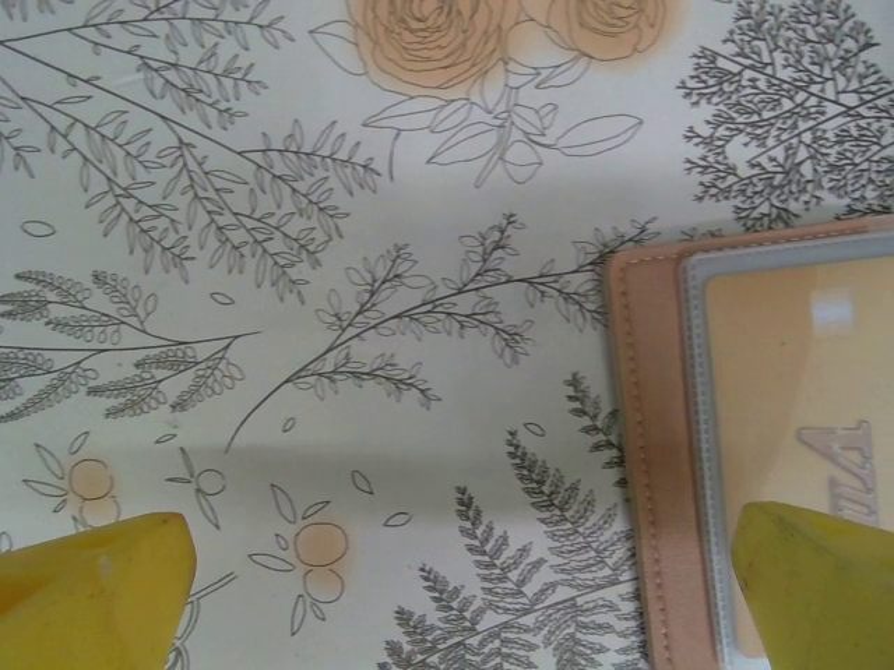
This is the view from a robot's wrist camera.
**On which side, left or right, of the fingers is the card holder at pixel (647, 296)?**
Easy: right.

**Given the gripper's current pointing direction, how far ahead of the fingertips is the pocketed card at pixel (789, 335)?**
Approx. 0.036 m.

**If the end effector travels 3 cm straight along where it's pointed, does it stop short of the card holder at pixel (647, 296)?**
Yes.

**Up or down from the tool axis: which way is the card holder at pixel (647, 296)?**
Move up.

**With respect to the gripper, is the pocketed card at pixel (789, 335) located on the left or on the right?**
That's right.

